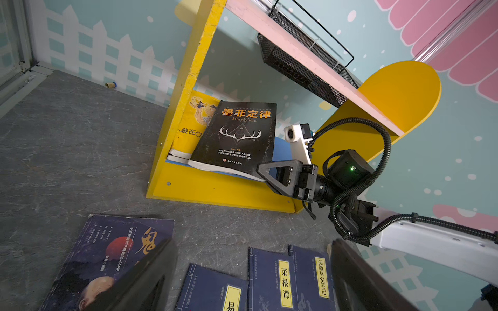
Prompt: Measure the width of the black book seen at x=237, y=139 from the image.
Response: Approx. 0.145 metres.

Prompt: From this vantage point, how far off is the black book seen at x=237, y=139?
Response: Approx. 0.348 metres.

